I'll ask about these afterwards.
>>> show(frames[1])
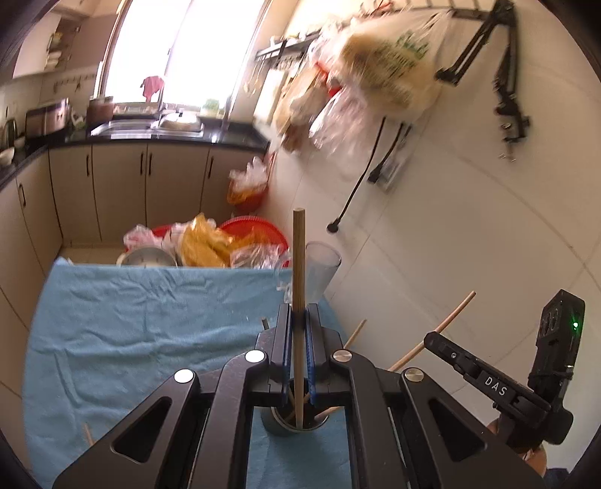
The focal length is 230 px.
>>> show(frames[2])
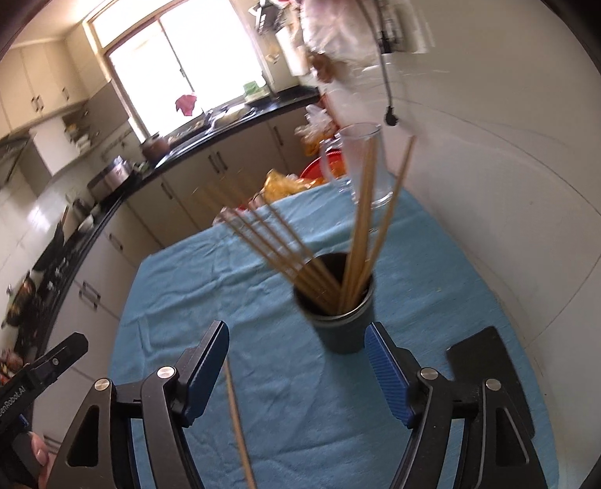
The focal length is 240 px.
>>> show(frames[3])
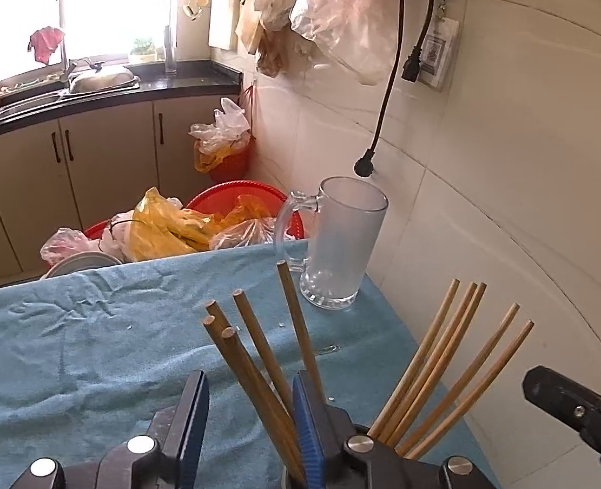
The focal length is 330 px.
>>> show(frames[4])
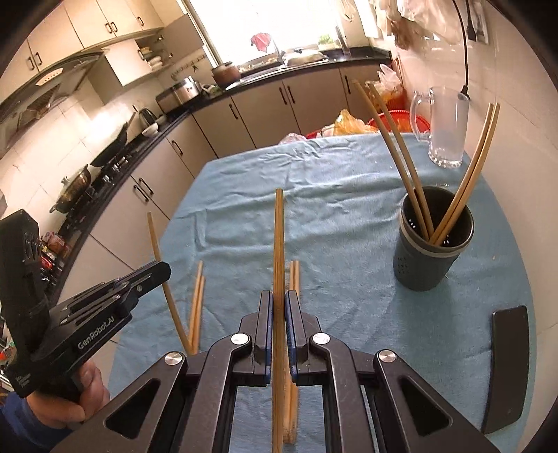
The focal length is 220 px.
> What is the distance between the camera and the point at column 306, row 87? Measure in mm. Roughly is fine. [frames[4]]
About 1080 mm
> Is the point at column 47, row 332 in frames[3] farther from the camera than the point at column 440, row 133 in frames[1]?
No
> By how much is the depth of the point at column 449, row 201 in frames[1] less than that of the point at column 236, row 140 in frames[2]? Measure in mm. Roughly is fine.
887 mm
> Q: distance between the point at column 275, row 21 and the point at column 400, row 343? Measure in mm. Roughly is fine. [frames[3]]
About 733 mm
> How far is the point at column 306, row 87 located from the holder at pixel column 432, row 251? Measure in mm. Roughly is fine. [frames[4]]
About 1347 mm
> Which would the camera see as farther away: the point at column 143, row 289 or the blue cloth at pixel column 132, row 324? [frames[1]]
The point at column 143, row 289
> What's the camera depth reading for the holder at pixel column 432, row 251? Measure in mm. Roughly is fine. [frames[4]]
About 151 mm
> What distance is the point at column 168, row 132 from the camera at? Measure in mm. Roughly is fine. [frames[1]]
About 1062 mm
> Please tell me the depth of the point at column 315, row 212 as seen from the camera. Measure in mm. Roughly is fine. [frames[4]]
About 346 mm
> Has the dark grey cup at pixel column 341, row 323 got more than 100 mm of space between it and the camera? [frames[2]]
Yes
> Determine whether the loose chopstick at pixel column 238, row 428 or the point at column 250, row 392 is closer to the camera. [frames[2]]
The loose chopstick at pixel column 238, row 428
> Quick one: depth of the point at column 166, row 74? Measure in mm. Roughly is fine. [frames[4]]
About 1428 mm
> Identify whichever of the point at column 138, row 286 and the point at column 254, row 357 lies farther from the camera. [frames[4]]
The point at column 138, row 286
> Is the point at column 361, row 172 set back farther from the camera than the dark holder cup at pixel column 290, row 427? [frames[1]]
Yes
